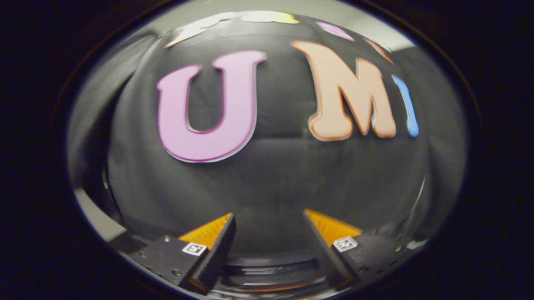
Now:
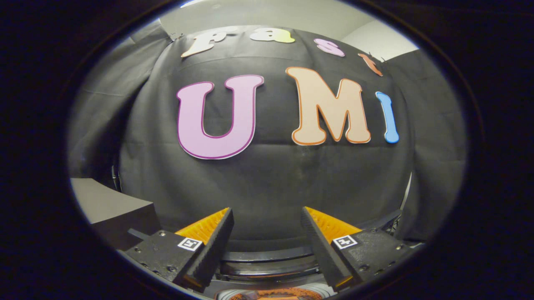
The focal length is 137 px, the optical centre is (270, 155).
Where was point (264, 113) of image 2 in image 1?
[265, 100]
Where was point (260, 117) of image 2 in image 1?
[261, 104]
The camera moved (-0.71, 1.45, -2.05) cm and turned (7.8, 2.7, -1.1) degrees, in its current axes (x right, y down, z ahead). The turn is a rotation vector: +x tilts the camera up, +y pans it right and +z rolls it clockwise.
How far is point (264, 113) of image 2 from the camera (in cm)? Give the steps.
Same point in image 1: (265, 100)
Lens distortion: too large to triangulate
Depth: about 29.9 cm
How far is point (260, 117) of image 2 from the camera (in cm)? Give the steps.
Same point in image 1: (261, 104)
Lens distortion: too large to triangulate
Depth: about 29.7 cm
